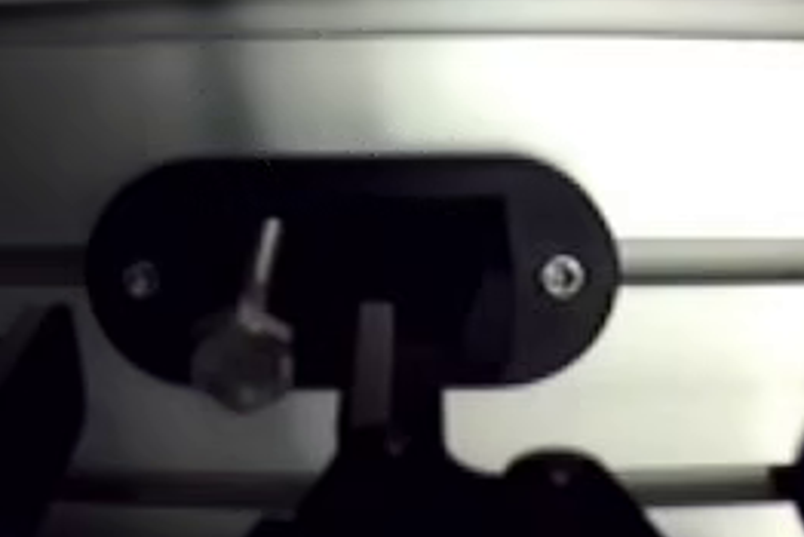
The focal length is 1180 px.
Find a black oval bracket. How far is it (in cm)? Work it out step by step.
Pixel: (464, 240)
Edges: (87, 273), (618, 273)
Size in pixels = 618 - 87 = 531 px
Physical size ≈ 10.3 cm
Depth = focal length · physical size / size in pixels = 1180 · 10.3 / 531 = 22.9 cm
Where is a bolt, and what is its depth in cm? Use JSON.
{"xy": [566, 268], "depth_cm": 22.5}
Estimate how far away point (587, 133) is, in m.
0.229
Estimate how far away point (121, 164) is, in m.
0.231
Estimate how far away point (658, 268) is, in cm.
24.1
